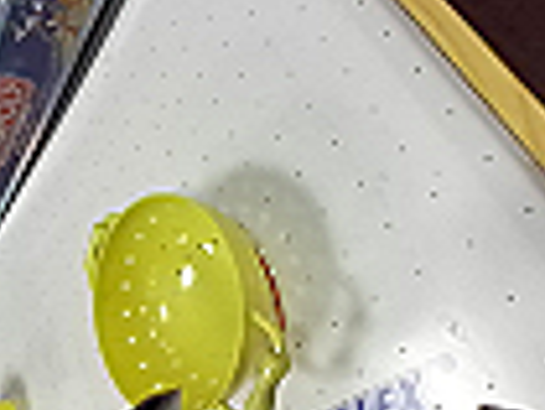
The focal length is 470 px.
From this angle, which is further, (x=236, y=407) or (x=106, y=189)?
(x=106, y=189)

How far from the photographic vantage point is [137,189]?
341mm

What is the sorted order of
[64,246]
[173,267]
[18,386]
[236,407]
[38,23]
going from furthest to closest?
[18,386] → [64,246] → [38,23] → [173,267] → [236,407]

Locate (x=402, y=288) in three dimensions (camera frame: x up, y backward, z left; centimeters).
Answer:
(-3.8, -21.3, -5.8)

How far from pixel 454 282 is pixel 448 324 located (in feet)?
0.06

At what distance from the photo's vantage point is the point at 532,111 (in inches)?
6.66

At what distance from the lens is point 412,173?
213 mm

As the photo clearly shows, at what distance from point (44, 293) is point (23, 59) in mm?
207

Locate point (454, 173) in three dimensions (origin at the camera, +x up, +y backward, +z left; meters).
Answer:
(0.013, -0.201, -0.077)

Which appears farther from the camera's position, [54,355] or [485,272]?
[54,355]

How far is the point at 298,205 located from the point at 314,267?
34 millimetres

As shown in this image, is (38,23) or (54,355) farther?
(54,355)

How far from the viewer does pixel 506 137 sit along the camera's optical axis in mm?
189

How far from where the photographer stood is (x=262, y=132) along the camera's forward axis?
26.9 centimetres

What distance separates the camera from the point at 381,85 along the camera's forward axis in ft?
0.73

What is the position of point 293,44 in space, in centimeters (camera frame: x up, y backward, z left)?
(8.8, -25.8, -1.1)

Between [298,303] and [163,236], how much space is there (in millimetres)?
91

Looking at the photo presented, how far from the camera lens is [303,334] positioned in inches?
9.70

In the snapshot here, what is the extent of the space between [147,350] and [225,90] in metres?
0.16

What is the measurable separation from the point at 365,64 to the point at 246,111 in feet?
0.26

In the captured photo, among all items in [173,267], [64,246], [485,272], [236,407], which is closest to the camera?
[485,272]

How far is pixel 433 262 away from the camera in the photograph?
0.673ft

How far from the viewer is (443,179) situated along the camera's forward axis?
8.03 inches
